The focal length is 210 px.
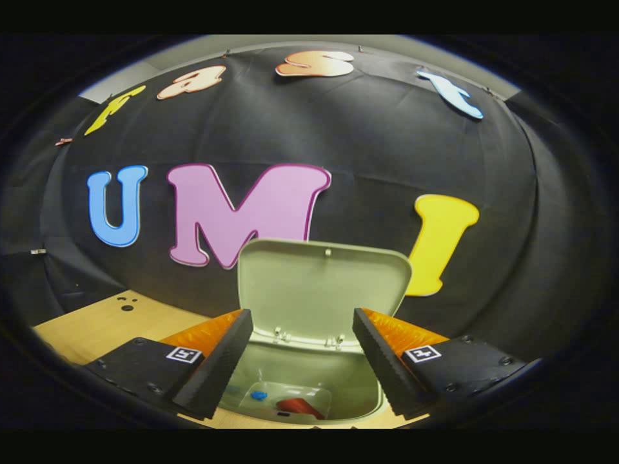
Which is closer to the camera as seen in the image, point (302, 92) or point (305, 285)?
point (305, 285)

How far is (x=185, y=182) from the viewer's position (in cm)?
37.7

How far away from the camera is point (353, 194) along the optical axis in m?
0.37

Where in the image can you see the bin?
(308, 374)

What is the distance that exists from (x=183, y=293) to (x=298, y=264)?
489 millimetres

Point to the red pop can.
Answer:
(296, 406)

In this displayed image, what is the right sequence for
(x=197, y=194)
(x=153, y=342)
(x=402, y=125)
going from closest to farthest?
1. (x=153, y=342)
2. (x=402, y=125)
3. (x=197, y=194)

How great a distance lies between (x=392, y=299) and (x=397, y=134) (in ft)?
1.12

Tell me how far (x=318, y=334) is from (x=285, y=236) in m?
0.22

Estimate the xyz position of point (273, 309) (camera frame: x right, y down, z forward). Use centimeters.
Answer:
(-4.5, 10.8, 23.3)

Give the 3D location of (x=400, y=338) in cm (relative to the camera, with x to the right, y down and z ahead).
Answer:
(5.3, 6.8, 9.3)

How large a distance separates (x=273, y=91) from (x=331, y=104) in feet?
0.43

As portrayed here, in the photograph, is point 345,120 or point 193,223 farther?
point 193,223

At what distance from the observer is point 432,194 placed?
356mm

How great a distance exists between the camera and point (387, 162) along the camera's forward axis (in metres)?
0.35

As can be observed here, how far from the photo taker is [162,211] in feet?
1.32

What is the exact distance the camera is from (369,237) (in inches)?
15.44

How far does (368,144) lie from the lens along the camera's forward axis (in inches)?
13.56

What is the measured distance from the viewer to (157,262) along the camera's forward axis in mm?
458
